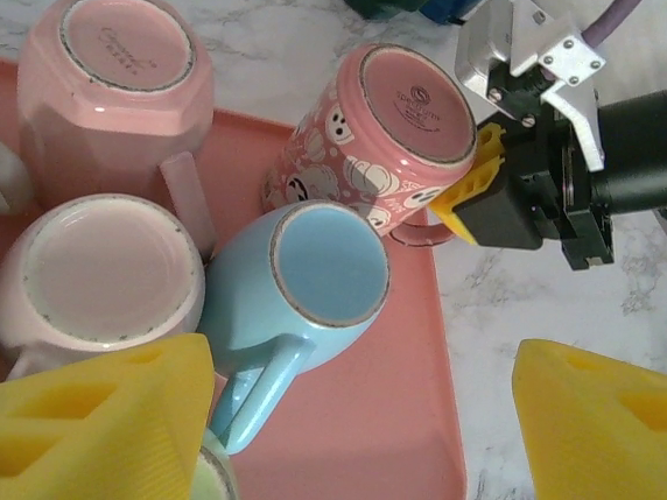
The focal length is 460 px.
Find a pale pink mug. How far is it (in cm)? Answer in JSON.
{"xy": [99, 273], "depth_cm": 14.7}
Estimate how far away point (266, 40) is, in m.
0.362
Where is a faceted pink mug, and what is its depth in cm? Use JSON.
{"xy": [117, 69], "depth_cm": 16.8}
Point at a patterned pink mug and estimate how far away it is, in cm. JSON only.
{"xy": [373, 149], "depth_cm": 20.7}
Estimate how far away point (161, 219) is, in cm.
16.3
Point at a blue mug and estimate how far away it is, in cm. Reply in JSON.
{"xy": [327, 273], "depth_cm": 19.1}
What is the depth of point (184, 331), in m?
0.165
